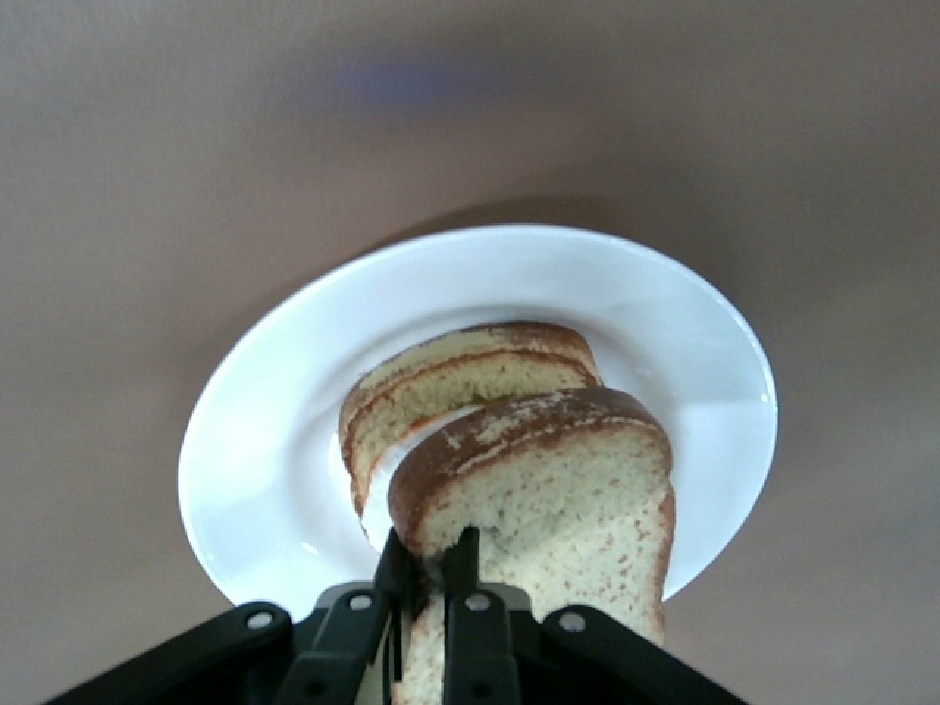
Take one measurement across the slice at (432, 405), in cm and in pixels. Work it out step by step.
Real span: about 9.0 cm
Edges: (343, 455), (570, 329)
Span in pixels = sqrt((570 - 343)^2 + (455 - 329)^2) = 260 px
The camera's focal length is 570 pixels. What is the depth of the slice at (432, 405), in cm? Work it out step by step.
Depth = focal length * real span / span in pixels = 570 * 9.0 / 260 = 19.7 cm
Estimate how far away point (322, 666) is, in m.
0.092
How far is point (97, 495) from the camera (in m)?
0.229
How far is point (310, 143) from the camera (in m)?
0.171
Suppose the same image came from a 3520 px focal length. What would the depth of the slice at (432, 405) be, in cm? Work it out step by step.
Depth = focal length * real span / span in pixels = 3520 * 9.0 / 260 = 121.8 cm
